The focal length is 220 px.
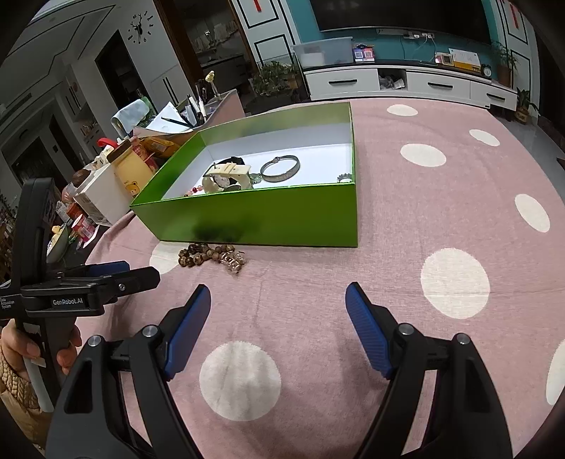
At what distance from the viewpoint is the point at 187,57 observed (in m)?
1.82

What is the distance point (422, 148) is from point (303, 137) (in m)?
0.19

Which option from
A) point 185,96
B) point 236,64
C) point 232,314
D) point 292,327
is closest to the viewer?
point 292,327

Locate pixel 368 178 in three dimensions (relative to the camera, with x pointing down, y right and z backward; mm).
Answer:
(-64, 111, -252)

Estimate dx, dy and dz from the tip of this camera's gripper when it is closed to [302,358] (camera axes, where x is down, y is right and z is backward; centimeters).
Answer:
(5.9, 1.6, -1.1)

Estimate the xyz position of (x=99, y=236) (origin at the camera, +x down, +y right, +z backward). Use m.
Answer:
(0.017, -0.456, -0.412)

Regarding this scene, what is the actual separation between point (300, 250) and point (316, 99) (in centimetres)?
182.4

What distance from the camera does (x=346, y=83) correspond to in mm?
1407

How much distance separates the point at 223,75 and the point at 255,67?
1.35 m

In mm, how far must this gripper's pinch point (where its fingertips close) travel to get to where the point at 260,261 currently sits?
88

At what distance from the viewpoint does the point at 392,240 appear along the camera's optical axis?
0.18 metres

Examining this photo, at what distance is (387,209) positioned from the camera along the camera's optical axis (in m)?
0.21

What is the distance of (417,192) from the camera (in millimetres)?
212

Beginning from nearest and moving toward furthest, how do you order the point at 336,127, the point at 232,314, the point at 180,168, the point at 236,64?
1. the point at 232,314
2. the point at 336,127
3. the point at 180,168
4. the point at 236,64

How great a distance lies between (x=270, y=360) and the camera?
14.6 cm

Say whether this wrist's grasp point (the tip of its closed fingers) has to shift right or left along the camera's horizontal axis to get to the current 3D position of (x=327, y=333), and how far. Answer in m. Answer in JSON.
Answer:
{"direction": "right", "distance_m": 0.035}

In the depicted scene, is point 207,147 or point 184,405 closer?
point 184,405

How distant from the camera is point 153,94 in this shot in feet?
7.23

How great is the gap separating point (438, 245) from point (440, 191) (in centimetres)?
8.3

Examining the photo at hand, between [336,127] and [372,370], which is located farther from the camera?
[336,127]

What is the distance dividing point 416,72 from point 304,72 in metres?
0.93

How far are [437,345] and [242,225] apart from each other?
0.604 ft

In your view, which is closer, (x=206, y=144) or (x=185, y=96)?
(x=206, y=144)

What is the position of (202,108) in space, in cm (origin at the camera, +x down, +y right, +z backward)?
(-30.2, -19.1, -45.9)

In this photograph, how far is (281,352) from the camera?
5.84 inches

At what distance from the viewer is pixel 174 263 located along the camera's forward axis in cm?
25.0

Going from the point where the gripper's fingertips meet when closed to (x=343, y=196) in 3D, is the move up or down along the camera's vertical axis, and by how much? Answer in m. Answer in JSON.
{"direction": "up", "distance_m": 0.060}
